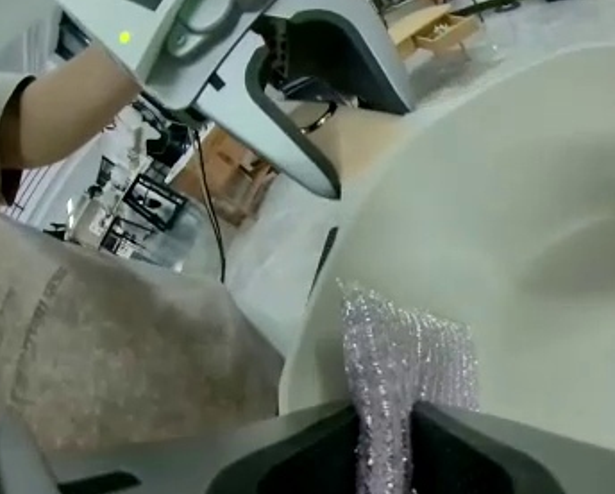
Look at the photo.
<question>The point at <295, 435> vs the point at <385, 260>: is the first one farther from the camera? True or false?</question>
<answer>false</answer>
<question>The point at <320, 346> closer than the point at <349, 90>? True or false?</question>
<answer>true</answer>
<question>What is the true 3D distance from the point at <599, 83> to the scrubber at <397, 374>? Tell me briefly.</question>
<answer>Roughly 18.4cm.</answer>
